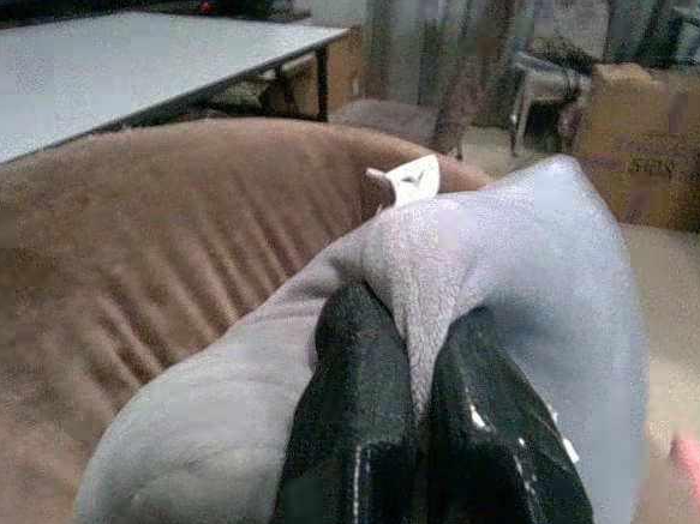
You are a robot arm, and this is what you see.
Measured from the camera, is the spot at pixel (531, 296) farther than the spot at pixel (165, 287)?
(A) No
(B) Yes
A
How much extra depth does the spot at pixel (131, 326) have over the spot at pixel (389, 373)?
(A) 0.26 m
(B) 0.17 m
(C) 0.38 m
(D) 0.12 m
C
How far into the scene is the spot at pixel (183, 425), counting from the camera?
(A) 0.04 m
(B) 0.08 m
B
please estimate depth for the spot at pixel (202, 193)
(A) 1.07 m
(B) 0.53 m
B
What's the distance from my viewpoint to the spot at pixel (456, 108)?
(A) 0.17 m
(B) 0.34 m
(C) 0.66 m
(D) 1.29 m
D
Give an estimate of the distance between the spot at pixel (131, 326) and the spot at pixel (531, 296).
(A) 0.27 m
(B) 0.42 m
(C) 0.17 m
B
How much distance lies between the spot at pixel (202, 193) and the spot at pixel (389, 373), point to point?
(A) 0.25 m
(B) 0.50 m
B
